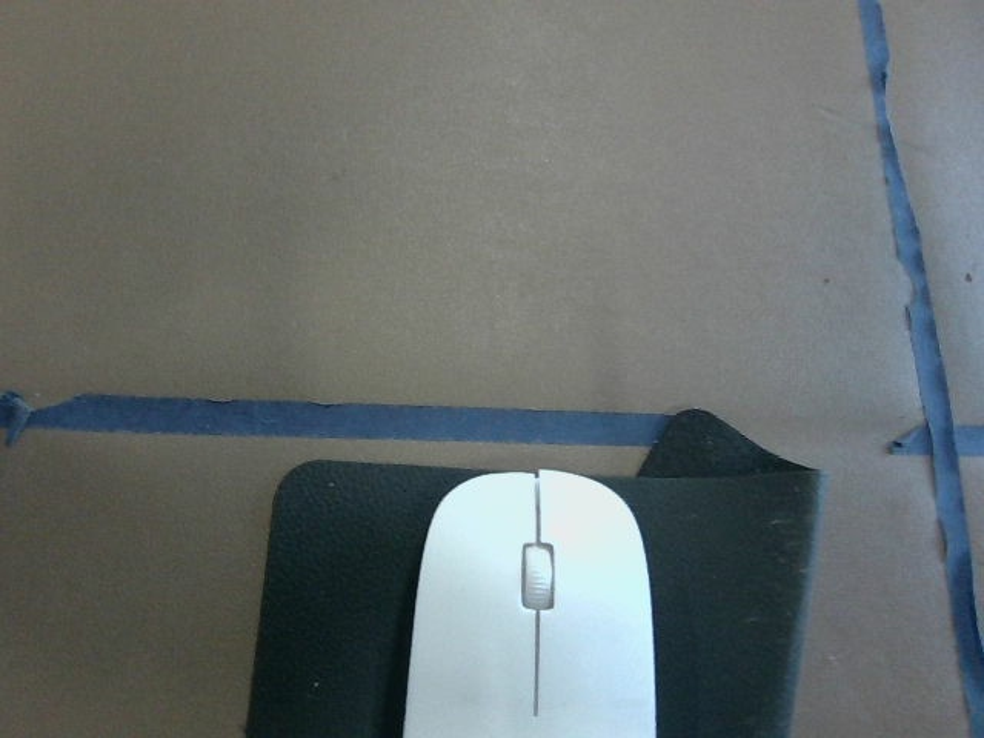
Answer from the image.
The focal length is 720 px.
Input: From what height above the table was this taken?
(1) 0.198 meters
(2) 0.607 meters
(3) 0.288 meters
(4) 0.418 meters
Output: 1
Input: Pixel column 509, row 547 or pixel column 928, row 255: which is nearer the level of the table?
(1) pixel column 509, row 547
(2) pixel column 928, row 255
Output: 2
